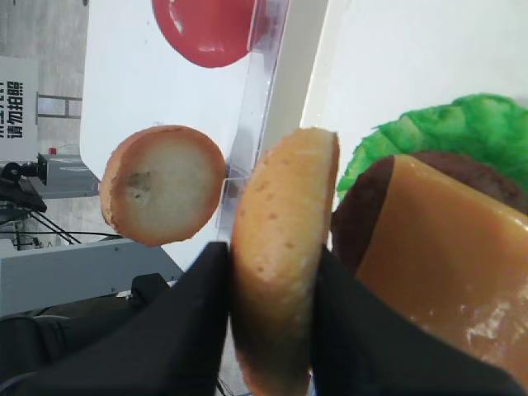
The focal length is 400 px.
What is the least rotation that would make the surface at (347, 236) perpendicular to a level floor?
78°

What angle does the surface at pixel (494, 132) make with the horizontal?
3°

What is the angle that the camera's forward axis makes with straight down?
50°

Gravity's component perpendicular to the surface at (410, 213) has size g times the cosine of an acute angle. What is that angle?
5°

